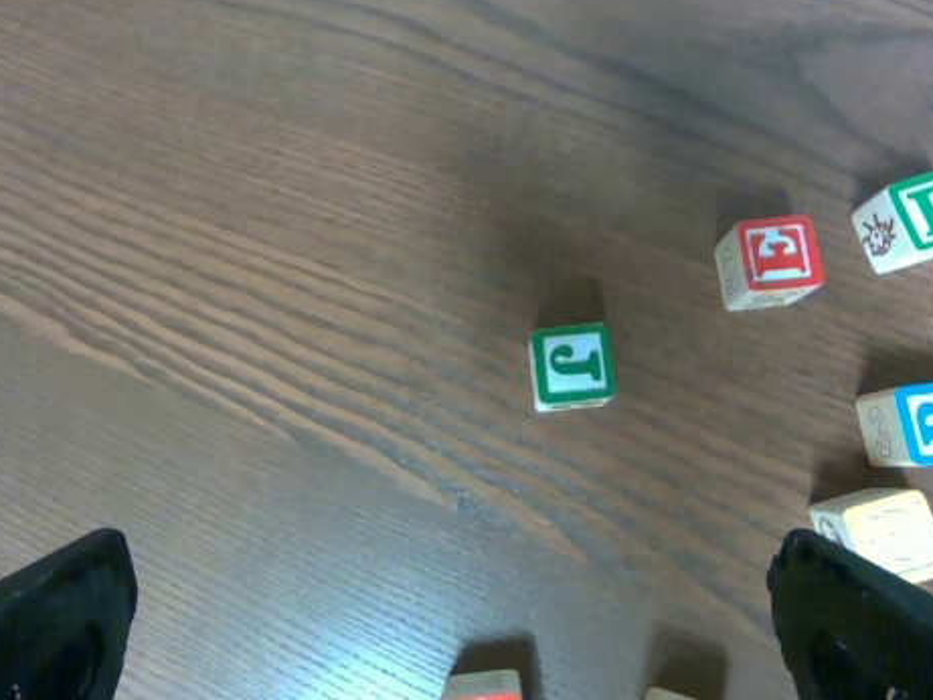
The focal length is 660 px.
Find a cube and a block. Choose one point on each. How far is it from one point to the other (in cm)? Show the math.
Cube: pixel (919, 215), depth ≈ 26.0 cm
Block: pixel (768, 251), depth ≈ 26.2 cm
Gap in the image plane ≈ 6.2 cm
Depth gap = 26.2 - 26.0 = 0.2 cm
Straight-line distance = √(gap in the image plane² + depth gap²) = √(6.2² + 0.2²) = 6.2 cm
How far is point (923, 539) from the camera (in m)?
0.235
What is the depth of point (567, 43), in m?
0.324
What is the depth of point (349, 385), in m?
0.298
